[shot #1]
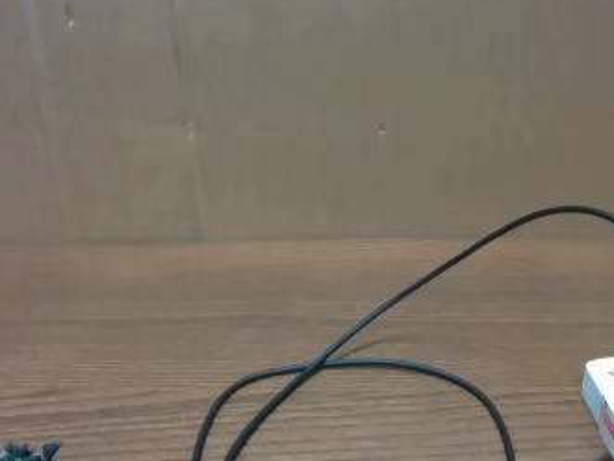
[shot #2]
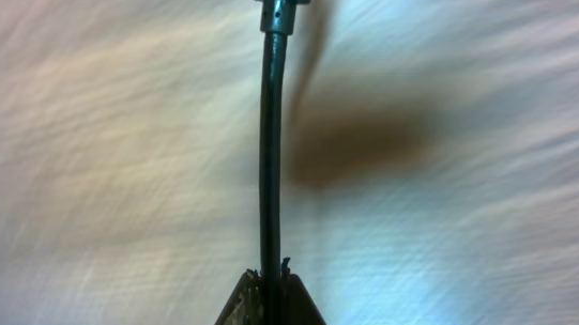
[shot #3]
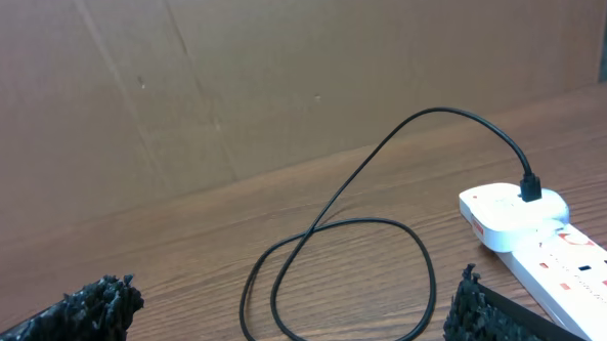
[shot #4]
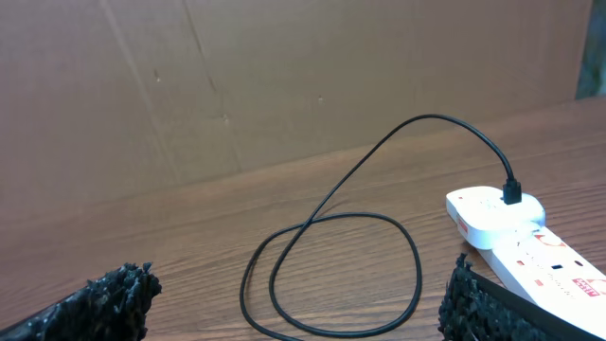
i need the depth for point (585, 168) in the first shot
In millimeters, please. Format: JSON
{"answer_mm": 586}
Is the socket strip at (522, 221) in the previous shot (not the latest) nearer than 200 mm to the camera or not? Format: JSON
{"answer": false}
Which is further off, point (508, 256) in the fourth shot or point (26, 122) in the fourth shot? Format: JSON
{"answer": "point (26, 122) in the fourth shot"}
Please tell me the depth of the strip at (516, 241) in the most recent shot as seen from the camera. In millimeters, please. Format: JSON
{"answer_mm": 280}
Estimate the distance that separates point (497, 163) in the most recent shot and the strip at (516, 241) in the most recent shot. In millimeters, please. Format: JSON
{"answer_mm": 211}
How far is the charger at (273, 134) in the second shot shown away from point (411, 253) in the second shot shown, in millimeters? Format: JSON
{"answer_mm": 72}
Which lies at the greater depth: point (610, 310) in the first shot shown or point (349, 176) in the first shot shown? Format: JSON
{"answer": "point (349, 176) in the first shot shown"}
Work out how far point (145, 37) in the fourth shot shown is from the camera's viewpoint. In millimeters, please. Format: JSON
{"answer_mm": 552}
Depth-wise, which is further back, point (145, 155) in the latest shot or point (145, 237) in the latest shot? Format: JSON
{"answer": "point (145, 155) in the latest shot"}
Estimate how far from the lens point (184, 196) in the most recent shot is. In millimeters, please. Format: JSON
{"answer_mm": 618}
